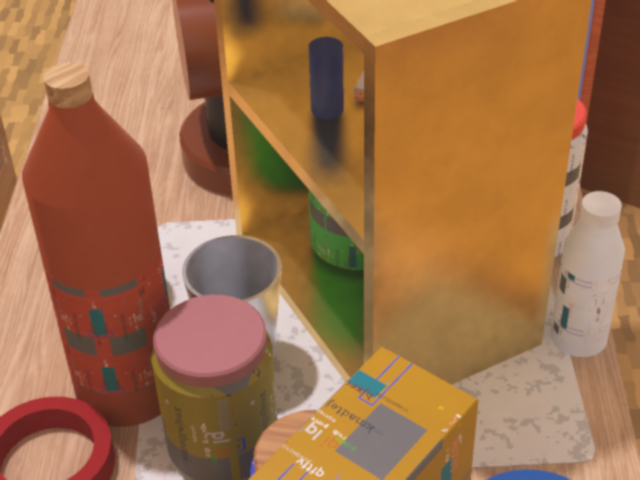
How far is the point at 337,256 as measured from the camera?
1066 mm

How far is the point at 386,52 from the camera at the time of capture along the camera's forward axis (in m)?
0.738

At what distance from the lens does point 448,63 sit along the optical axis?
770mm

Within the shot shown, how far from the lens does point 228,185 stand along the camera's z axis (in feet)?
3.838

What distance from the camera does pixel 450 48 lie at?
76.3 cm

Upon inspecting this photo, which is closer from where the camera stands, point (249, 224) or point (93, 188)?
point (93, 188)

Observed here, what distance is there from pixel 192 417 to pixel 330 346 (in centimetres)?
17.9

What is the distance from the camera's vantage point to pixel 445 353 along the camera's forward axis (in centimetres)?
96.3

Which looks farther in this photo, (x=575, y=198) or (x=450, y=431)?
(x=575, y=198)

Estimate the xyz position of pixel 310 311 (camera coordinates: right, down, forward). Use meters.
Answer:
(-0.008, 0.062, 1.042)

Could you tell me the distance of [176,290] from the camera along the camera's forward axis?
108.5 cm

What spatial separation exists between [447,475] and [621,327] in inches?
68.90

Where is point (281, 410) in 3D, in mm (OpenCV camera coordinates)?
(-31, 139, 979)

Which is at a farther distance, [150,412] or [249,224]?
[249,224]

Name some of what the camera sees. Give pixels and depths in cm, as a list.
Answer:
- cylinder (326, 77): 93.7 cm
- jar (214, 385): 84.8 cm

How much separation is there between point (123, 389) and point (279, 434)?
0.165 meters

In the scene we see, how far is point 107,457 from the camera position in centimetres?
92.0

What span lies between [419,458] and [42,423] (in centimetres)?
45.2
